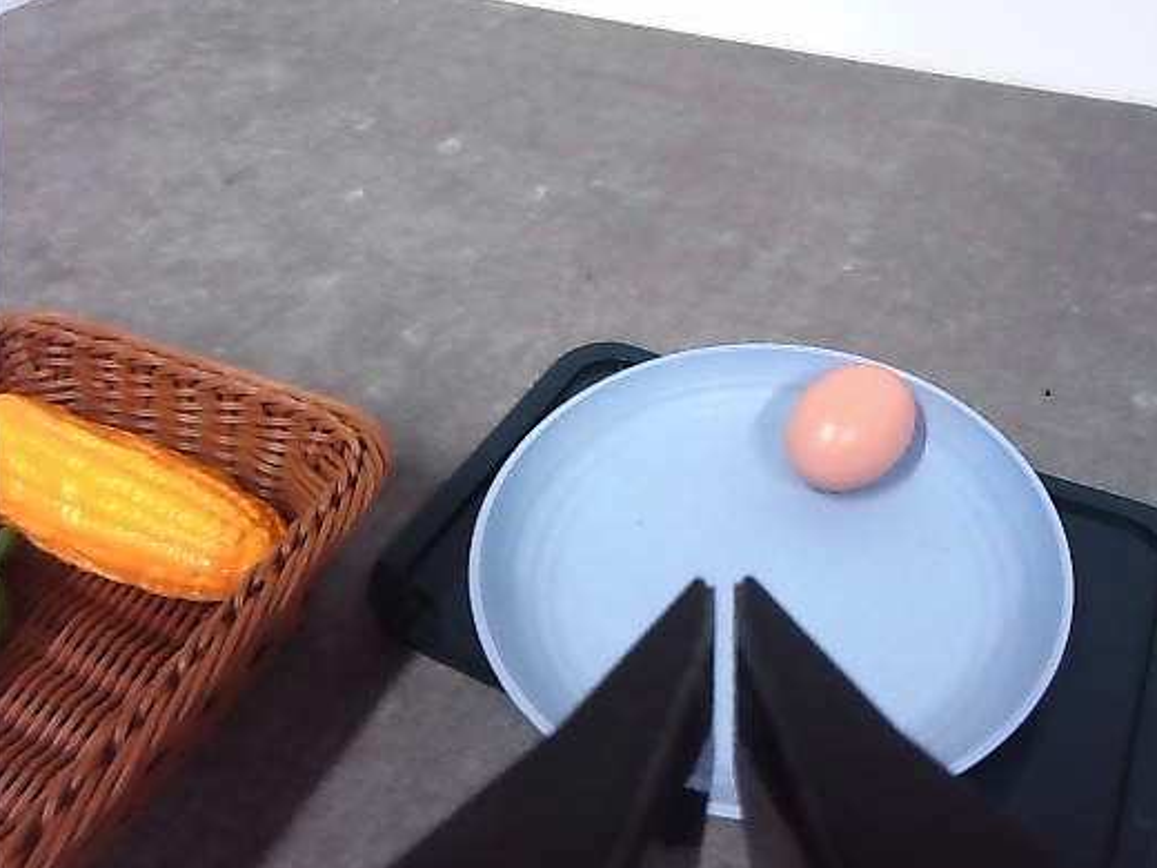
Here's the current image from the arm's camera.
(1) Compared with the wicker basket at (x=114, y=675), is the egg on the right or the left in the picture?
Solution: right
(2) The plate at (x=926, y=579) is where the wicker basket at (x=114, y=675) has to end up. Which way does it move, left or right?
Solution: right
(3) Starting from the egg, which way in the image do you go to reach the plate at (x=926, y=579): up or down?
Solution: down
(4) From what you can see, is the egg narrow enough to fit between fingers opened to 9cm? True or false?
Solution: true
